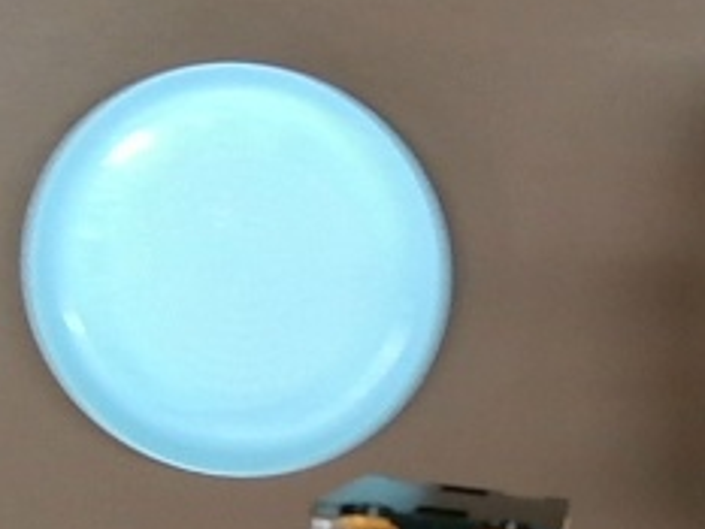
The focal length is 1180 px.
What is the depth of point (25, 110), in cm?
51.2
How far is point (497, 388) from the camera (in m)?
0.58
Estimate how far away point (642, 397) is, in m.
0.59
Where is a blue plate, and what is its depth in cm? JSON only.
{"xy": [237, 234], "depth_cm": 53.4}
